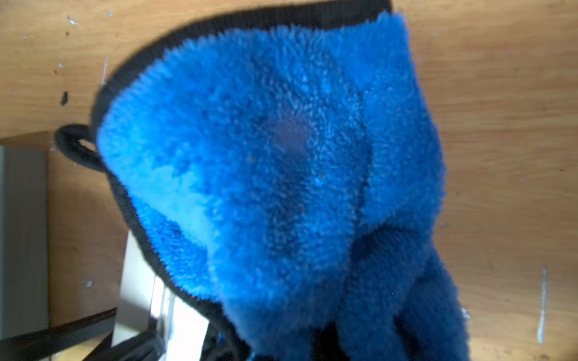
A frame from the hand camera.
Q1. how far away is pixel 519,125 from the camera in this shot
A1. 3.8 inches

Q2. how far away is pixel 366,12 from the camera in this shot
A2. 2.2 inches

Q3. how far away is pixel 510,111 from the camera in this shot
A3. 3.8 inches

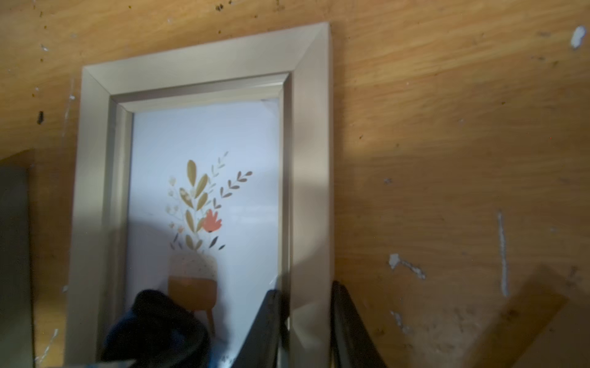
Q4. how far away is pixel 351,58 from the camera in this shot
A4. 4.1 inches

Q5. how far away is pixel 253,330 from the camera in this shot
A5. 2.9 inches

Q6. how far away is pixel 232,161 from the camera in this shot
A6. 4.2 inches

